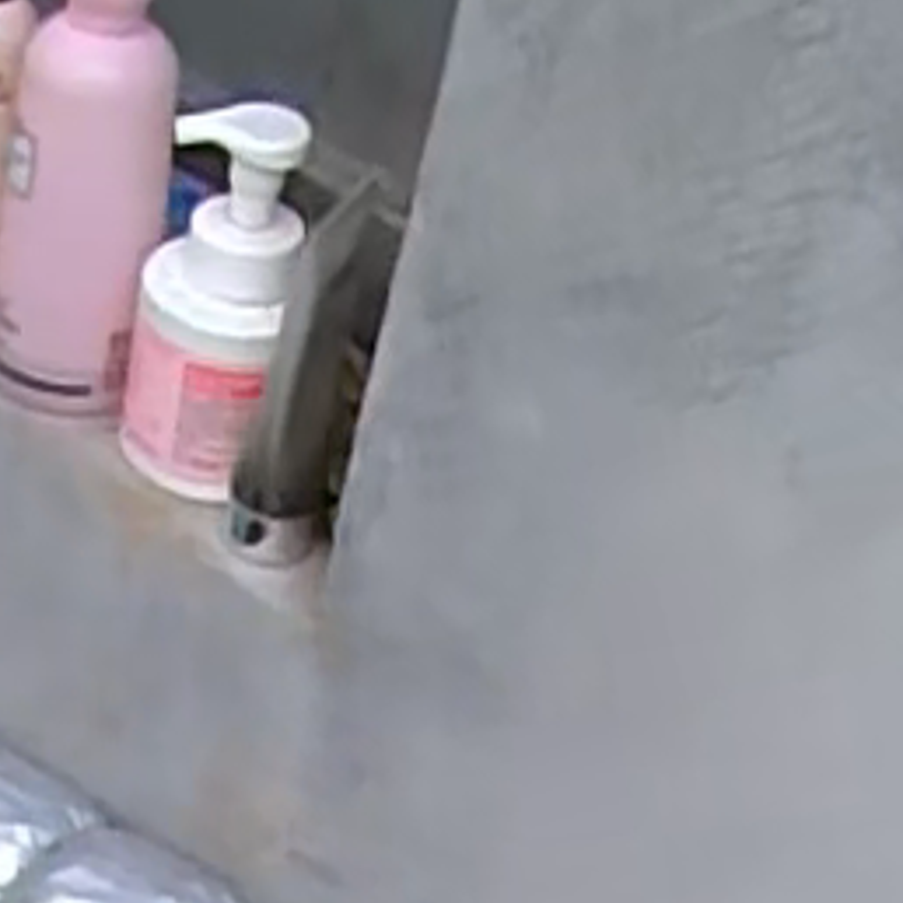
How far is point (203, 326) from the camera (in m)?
0.84
